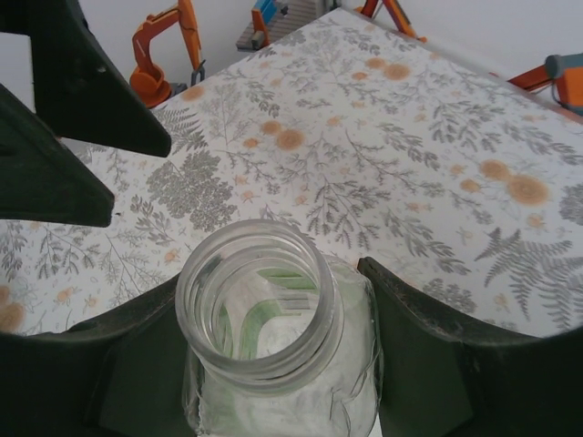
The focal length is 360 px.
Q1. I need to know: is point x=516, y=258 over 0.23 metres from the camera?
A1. Yes

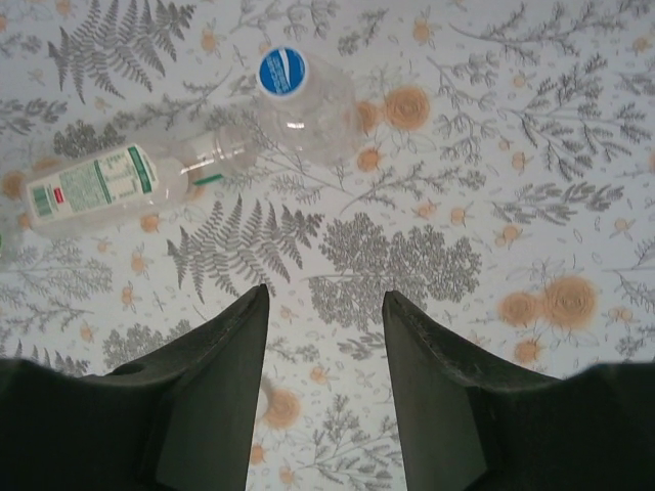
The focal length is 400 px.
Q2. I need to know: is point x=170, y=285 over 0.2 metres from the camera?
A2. Yes

